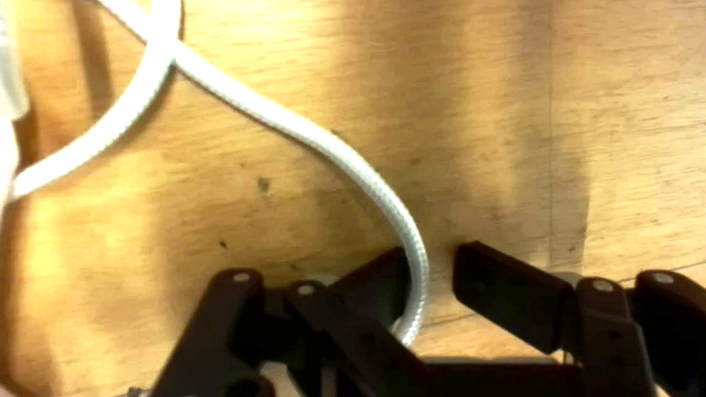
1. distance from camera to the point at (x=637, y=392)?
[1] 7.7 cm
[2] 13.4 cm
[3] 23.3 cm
[1]
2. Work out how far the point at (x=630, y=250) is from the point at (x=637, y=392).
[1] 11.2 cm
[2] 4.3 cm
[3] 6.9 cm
[1]
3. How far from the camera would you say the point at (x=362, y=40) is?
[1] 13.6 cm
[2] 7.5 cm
[1]
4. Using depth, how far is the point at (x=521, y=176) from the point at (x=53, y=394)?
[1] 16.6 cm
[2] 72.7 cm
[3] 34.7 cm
[1]
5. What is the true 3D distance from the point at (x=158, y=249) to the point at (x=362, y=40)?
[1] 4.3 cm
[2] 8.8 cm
[2]
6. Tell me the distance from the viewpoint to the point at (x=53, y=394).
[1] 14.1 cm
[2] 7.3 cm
[1]
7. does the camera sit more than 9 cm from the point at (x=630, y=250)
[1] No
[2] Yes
[2]
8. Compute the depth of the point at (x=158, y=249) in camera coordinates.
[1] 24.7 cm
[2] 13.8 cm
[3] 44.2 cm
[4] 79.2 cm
[2]
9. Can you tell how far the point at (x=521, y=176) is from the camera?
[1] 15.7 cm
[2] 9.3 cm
[1]
